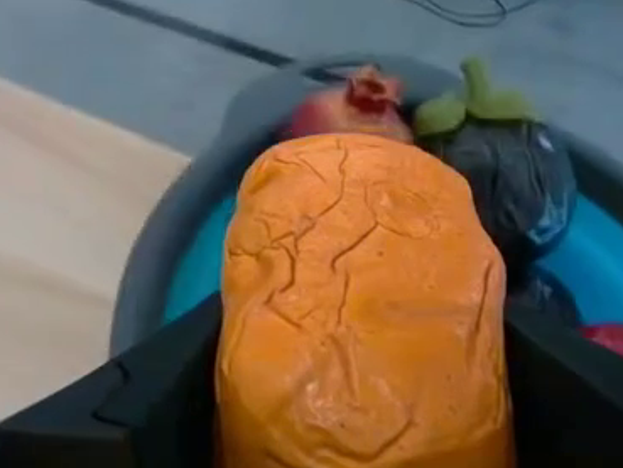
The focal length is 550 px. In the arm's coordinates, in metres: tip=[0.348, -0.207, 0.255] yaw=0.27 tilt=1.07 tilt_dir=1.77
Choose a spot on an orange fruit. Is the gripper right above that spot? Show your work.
Orange fruit: pixel (355, 408)
Spot straight below the gripper: (358, 317)
Error right in the picture: about -0.007 m
Error up in the picture: about -0.028 m
Picture right, in the arm's axes = (cos(yaw), sin(yaw)) = (cos(0.27), sin(0.27)) = (0.964, 0.267)
Picture up, in the arm's axes = (-sin(yaw), cos(yaw)) = (-0.267, 0.964)
Move = error right * picture right + error up * picture up = -0.007 * (0.964, 0.267) + (-0.028) * (-0.267, 0.964) = (0.001, -0.029) m
Target = tip + move = (0.348, -0.207) + (0.001, -0.029) = (0.349, -0.236) m
Distance to move = sqrt(0.001^2 + (-0.029)^2) = 0.029 m
Lined up (within 0.02 m)? 0.029 >= 0.02, so no
